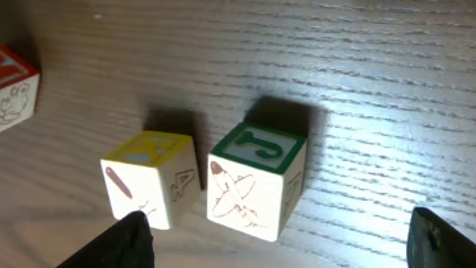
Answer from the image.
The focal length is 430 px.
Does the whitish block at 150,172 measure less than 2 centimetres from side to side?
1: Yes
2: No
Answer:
2
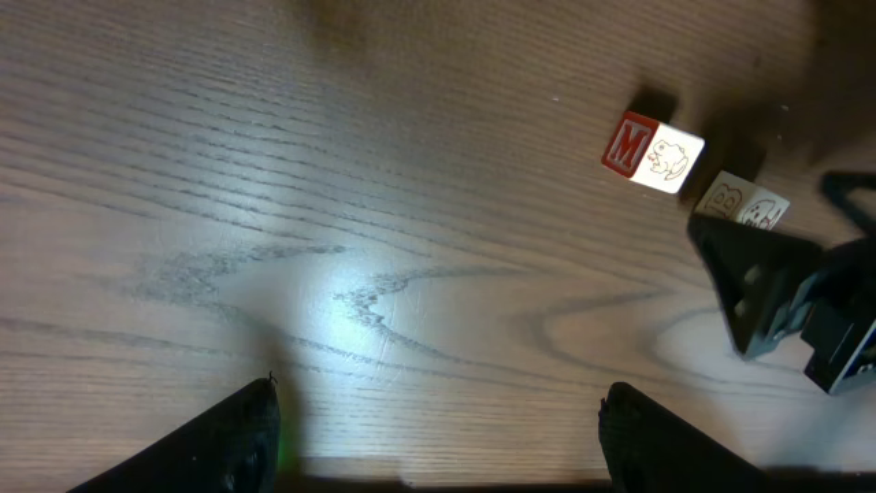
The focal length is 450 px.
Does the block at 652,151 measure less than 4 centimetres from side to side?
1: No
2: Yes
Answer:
2
